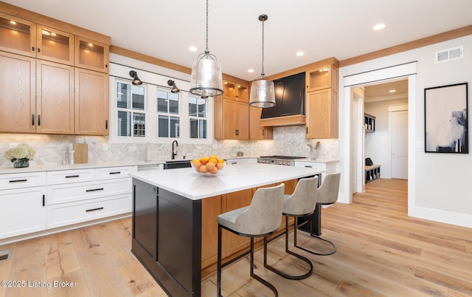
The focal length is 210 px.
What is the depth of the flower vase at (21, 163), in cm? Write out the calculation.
Endpoints: (12, 163), (29, 162)
Physical size ≈ 21.6 cm
Size in the image = sqrt((29 - 12)^2 + (163 - 162)^2) = 17 px
Depth = focal length * physical size / size in the image = 210 * 21.6 / 17 = 266.8 cm
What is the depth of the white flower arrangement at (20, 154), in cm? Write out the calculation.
Endpoints: (5, 153), (35, 151)
Physical size ≈ 39.4 cm
Size in the image = sqrt((35 - 5)^2 + (153 - 151)^2) = 30 px
Depth = focal length * physical size / size in the image = 210 * 39.4 / 30 = 275.8 cm
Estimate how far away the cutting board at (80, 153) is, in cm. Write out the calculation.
Endpoints: (80, 143), (80, 163)
Physical size ≈ 31.2 cm
Size in the image = 163 - 143 = 20 px
Depth = focal length * physical size / size in the image = 210 * 31.2 / 20 = 327.6 cm
